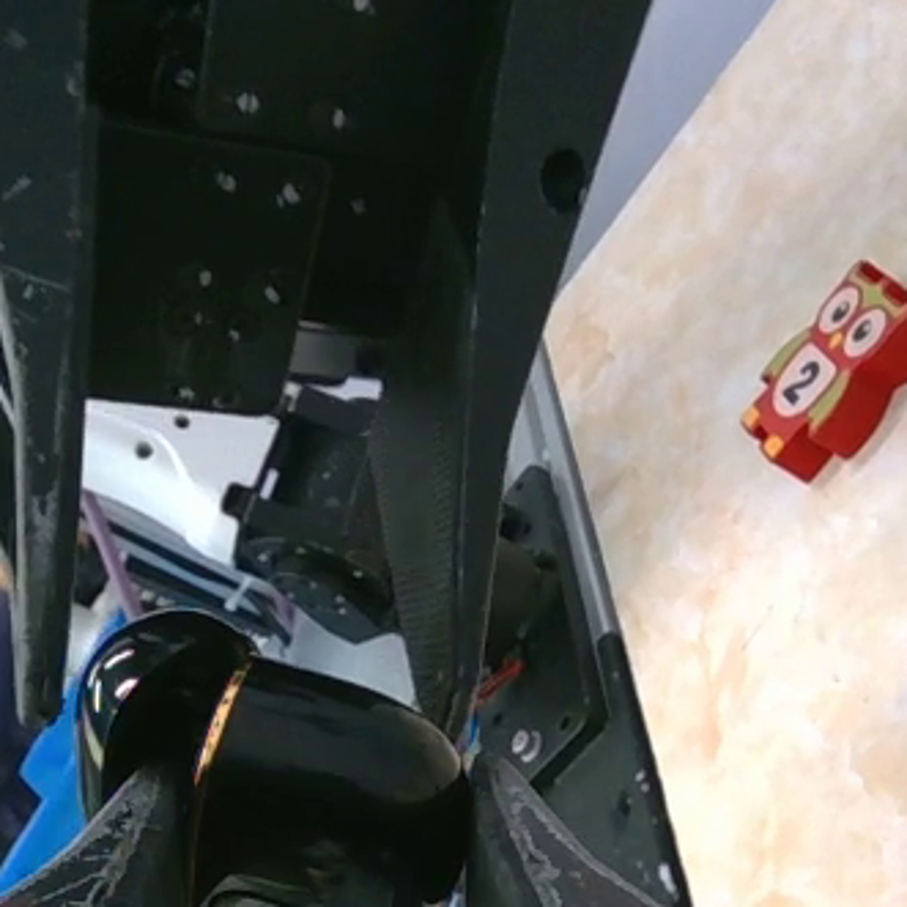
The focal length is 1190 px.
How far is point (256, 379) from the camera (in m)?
0.206
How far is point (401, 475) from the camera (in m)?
0.196
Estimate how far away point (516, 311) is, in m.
0.167
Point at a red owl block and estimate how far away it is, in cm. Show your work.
Position in the image: (848, 363)
Edge pixels: (774, 459), (906, 291)
Size in pixels = sqrt((906 - 774)^2 + (459 - 291)^2) = 214 px
Real size ≈ 6.8 cm
Depth = focal length * real size / size in pixels = 1190 * 6.8 / 214 = 37.8 cm
